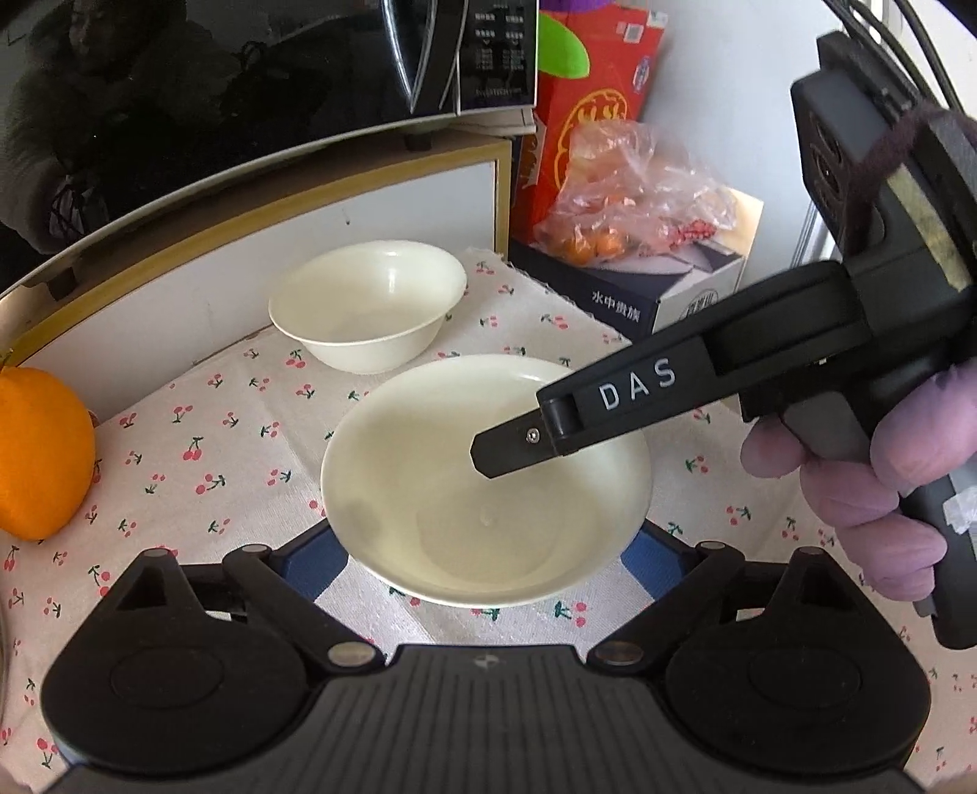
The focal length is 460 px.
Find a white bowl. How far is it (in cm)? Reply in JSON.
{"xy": [537, 519], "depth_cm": 16.9}
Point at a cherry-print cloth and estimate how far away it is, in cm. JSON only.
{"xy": [208, 467], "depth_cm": 20.7}
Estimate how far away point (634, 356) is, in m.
0.10
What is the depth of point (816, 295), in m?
0.07
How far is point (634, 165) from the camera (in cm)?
47.0
